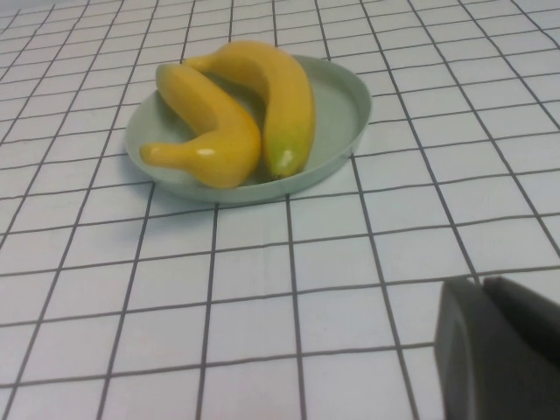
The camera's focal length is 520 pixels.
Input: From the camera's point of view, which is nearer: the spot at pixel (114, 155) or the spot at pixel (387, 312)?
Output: the spot at pixel (387, 312)
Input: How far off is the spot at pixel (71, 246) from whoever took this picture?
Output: 336 mm
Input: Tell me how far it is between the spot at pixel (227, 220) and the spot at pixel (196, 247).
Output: 29 mm
